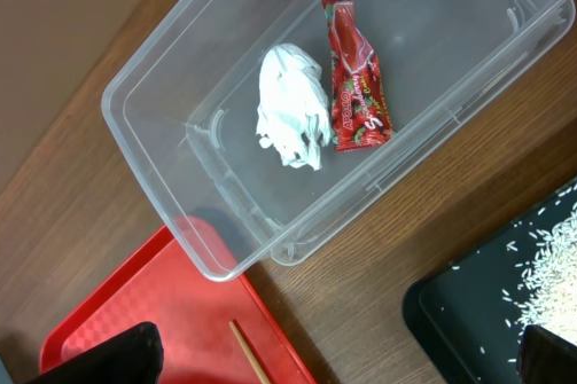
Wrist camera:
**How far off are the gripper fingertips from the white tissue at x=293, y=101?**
Around 10.2 in to the white tissue at x=293, y=101.

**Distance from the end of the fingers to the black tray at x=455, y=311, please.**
About 9.3 in.

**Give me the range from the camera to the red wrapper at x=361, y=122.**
Approximately 12.2 in.

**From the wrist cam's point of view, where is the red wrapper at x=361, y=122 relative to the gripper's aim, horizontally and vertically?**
Just 0.7 in right and 0.2 in up.

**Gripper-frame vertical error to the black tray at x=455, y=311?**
Go 5.3 in down.

